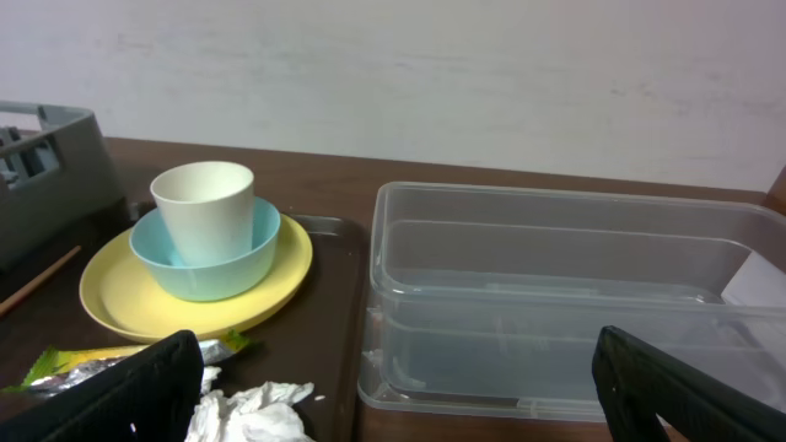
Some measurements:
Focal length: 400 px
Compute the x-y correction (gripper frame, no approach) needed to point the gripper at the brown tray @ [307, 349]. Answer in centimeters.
6.1 to the left, then 13.7 down

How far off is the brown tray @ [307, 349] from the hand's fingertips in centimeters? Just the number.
21.4

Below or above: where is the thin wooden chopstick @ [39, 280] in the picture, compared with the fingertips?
above

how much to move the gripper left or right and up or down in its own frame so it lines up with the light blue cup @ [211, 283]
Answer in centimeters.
13.9 to the left, then 10.1 down

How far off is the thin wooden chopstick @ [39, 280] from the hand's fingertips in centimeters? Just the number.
37.9

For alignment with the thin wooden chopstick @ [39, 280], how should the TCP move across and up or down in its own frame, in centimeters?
29.6 to the left, then 11.4 down

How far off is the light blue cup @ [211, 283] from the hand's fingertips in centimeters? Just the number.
25.3

